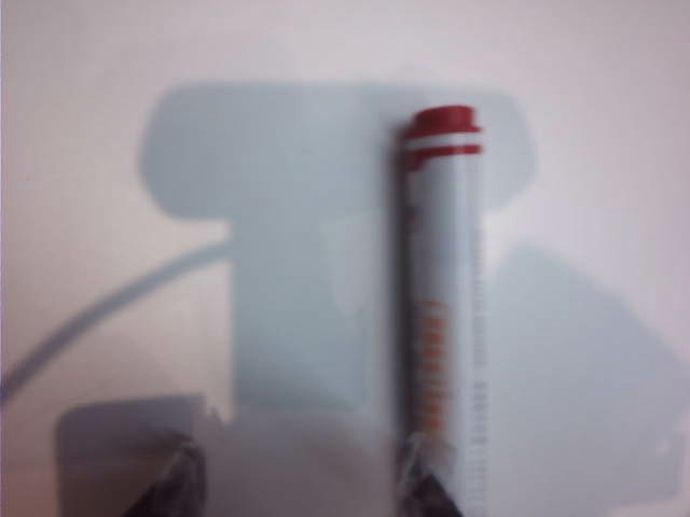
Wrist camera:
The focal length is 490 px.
[request] Estimate how far from the lens the red marker at pixel 442,302 is.
[reply] 11 centimetres
[request] In this wrist-cam shot, is the red marker at pixel 442,302 on the left or the right side of the fingers?
[reply] Right
